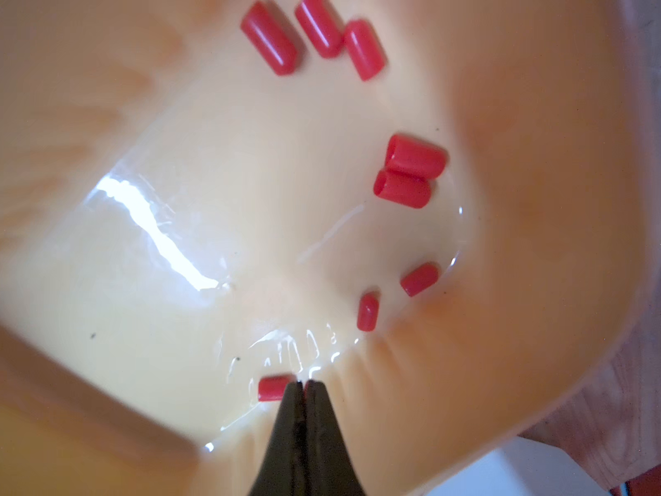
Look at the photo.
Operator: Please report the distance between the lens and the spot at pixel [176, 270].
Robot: It's roughly 11.9 cm from the lens.
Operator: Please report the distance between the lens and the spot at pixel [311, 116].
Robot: It's roughly 10.6 cm from the lens.
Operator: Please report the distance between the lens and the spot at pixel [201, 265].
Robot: It's roughly 12.0 cm from the lens.
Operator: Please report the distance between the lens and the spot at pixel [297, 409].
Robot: It's roughly 8.0 cm from the lens.
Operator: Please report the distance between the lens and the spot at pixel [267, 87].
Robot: It's roughly 10.0 cm from the lens.
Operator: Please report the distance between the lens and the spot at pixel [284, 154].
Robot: It's roughly 11.0 cm from the lens.
